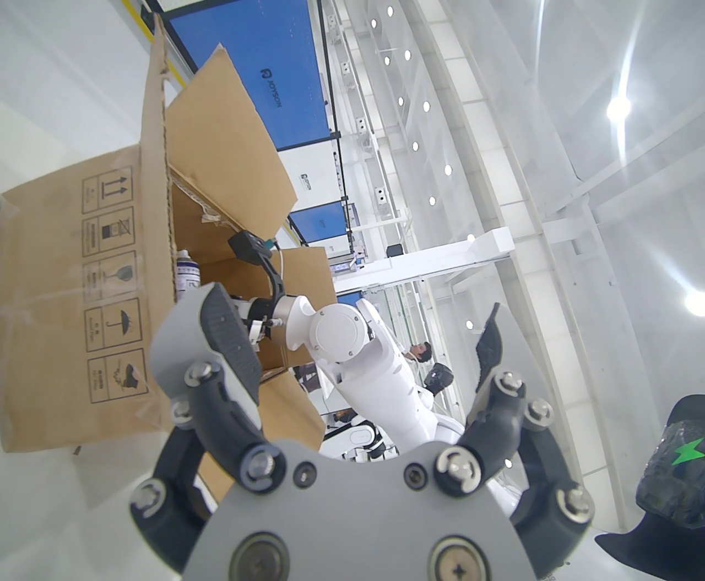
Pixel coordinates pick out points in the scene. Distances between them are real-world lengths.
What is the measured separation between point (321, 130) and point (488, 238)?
3.70m

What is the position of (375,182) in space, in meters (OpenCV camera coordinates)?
(0.406, -2.689, 6.537)

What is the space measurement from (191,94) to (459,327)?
7.16 meters

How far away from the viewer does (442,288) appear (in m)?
6.95

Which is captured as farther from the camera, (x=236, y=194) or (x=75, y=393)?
(x=236, y=194)

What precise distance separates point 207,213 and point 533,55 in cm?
562.8

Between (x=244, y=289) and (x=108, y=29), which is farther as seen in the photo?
(x=108, y=29)

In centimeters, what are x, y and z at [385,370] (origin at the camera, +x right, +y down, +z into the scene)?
(3.6, 11.0, 36.1)

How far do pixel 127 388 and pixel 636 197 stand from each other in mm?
4972

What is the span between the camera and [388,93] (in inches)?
265.45

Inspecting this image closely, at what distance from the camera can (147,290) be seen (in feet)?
0.62

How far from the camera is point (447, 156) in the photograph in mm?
5538

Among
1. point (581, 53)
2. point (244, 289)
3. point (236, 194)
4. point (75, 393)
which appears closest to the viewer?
point (75, 393)

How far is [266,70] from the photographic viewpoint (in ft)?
6.79

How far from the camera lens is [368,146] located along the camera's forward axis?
6.50 meters

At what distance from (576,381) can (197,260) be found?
5820 millimetres

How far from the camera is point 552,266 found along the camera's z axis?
14.790 ft

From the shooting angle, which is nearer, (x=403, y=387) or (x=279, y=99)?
(x=403, y=387)

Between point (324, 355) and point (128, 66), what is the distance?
205.0cm

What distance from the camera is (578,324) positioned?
4.34m

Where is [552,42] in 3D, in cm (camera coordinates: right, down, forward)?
(275.8, -357.3, 337.8)

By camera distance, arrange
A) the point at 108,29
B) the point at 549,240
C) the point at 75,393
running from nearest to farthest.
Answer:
the point at 75,393, the point at 108,29, the point at 549,240

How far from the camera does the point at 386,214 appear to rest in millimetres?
6620
